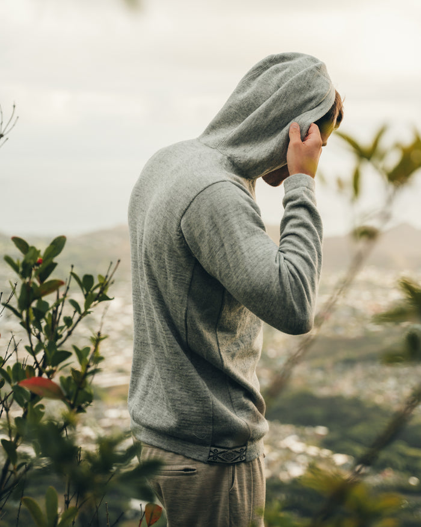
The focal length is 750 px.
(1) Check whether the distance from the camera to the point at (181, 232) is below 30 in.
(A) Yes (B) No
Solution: B
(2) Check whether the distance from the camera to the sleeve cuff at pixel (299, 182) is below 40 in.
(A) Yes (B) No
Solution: B
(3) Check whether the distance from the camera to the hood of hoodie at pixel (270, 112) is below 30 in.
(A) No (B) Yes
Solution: A
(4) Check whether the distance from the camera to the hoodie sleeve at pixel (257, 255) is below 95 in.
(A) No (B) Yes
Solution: B
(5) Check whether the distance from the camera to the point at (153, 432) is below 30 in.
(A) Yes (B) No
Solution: B
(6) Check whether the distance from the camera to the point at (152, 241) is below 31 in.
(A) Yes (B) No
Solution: B
